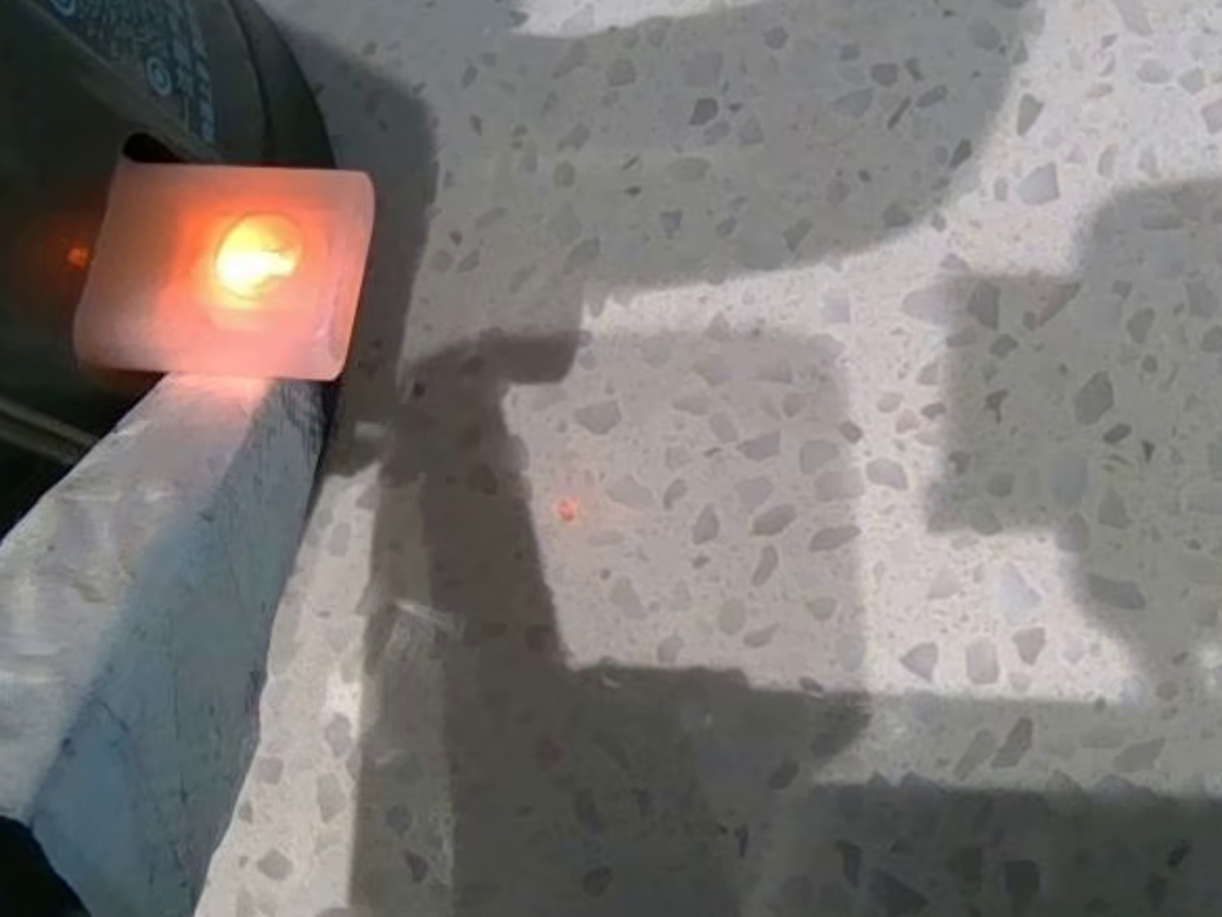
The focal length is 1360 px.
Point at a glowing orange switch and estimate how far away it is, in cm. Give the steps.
Pixel: (235, 239)
Endpoints: (88, 261), (363, 277)
Apparent span = sqrt((363 - 88)**2 + (277 - 261)**2) = 275 px
True span ~ 2.1 cm
Depth = focal length * true span / apparent span = 1360 * 2.1 / 275 = 10.4 cm
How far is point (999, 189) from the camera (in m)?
0.143
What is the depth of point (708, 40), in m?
0.156
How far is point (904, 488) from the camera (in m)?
0.137
